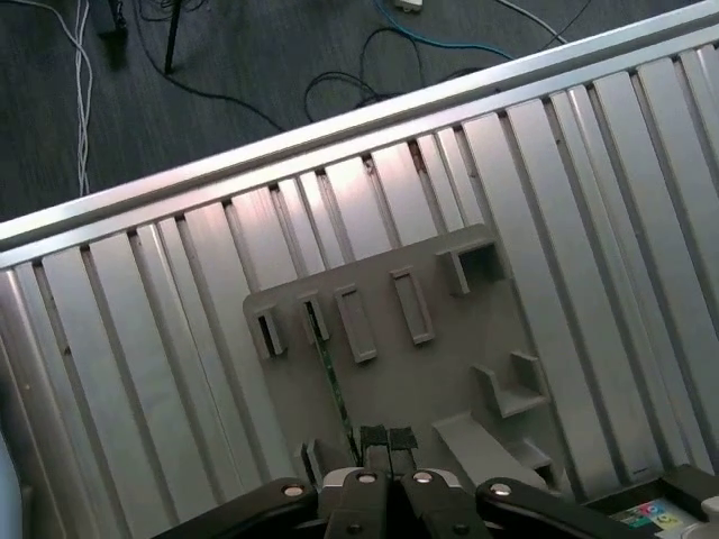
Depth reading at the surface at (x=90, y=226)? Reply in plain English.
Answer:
That's 354 mm.
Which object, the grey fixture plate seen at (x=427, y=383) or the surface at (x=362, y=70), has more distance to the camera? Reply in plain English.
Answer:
The farther one is the surface at (x=362, y=70).
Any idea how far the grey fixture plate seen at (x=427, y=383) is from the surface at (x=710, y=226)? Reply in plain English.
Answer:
Just about 274 mm.
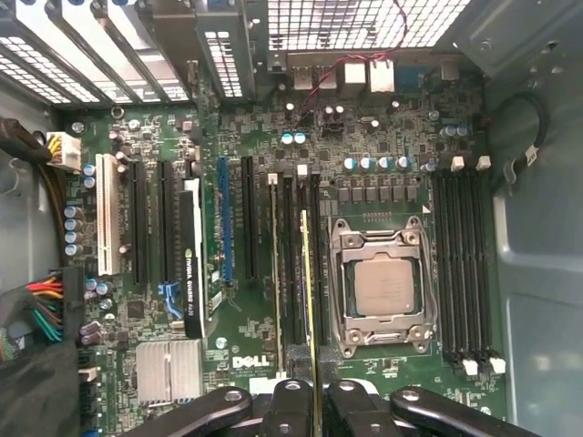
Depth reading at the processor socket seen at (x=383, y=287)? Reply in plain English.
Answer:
That's 265 mm.
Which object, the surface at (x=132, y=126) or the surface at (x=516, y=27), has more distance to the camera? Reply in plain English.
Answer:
The farther one is the surface at (x=132, y=126).
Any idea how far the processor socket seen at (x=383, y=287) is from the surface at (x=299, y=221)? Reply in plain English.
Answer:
Just about 78 mm.
